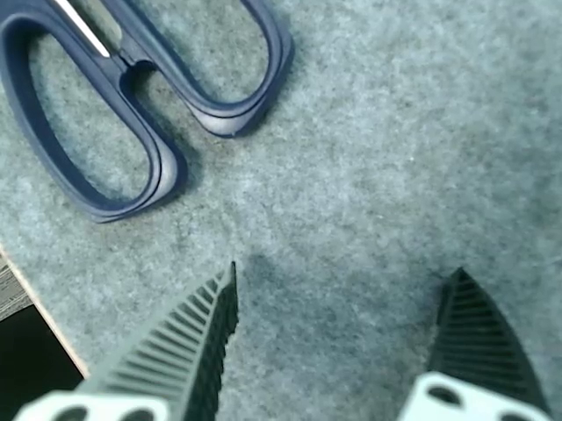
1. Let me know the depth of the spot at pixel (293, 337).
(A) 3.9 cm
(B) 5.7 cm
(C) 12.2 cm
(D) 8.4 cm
(C) 12.2 cm
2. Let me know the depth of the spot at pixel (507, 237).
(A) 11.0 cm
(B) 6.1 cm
(A) 11.0 cm
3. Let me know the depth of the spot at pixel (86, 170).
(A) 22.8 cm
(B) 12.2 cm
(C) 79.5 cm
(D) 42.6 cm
(B) 12.2 cm
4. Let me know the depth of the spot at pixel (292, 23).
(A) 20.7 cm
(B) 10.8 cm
(B) 10.8 cm
